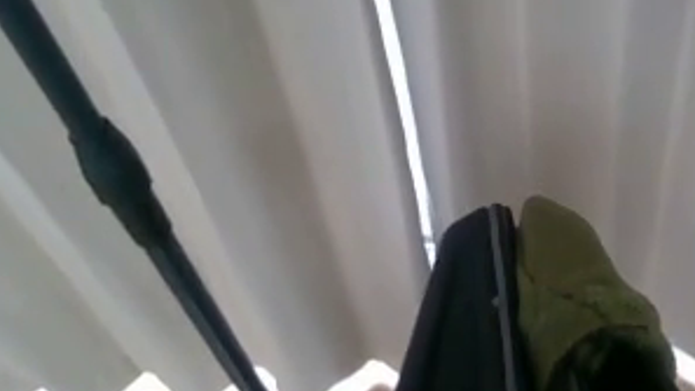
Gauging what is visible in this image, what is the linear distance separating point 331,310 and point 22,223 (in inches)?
14.43

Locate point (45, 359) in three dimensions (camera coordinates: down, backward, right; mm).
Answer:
(238, -1145, -430)

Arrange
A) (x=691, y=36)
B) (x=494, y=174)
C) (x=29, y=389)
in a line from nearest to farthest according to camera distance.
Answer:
(x=691, y=36) → (x=494, y=174) → (x=29, y=389)

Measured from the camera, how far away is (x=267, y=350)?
109.3 centimetres

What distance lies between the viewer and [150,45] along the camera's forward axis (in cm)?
69.7

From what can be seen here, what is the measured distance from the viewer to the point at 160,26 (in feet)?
2.228

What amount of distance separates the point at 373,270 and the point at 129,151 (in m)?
0.507

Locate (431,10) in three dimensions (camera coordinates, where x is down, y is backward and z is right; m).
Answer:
(-0.150, -0.635, 0.070)

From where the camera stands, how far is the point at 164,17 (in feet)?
2.194

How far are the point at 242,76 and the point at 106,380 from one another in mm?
681

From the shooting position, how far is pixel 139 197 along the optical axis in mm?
472

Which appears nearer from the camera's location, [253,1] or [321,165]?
[253,1]

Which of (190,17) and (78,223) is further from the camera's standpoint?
(78,223)

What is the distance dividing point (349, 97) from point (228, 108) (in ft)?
0.370

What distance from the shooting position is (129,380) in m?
1.196

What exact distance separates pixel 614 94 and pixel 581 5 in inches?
4.32

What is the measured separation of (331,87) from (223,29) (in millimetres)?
109

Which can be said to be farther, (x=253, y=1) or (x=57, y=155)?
(x=57, y=155)

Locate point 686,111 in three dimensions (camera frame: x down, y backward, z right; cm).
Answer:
(-8.1, -69.6, 32.0)

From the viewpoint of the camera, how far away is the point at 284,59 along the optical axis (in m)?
0.686

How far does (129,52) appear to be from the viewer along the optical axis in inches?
27.60

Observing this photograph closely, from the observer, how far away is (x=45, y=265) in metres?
0.963

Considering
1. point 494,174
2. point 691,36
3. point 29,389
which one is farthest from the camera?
point 29,389
